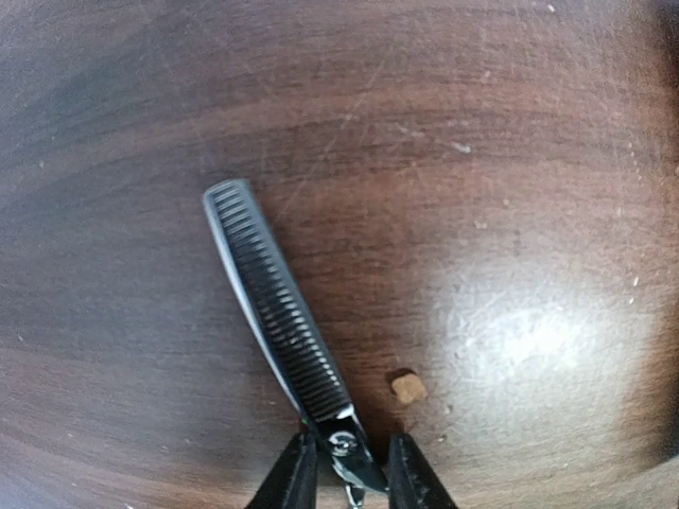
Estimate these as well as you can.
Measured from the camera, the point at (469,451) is 9 cm away.
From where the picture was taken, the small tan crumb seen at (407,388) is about 9 cm away.
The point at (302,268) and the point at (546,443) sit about 10 cm from each other.
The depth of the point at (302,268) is 8 cm.
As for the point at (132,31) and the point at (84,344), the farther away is the point at (84,344).
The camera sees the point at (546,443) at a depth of 9 cm.
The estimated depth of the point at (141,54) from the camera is 7 cm.
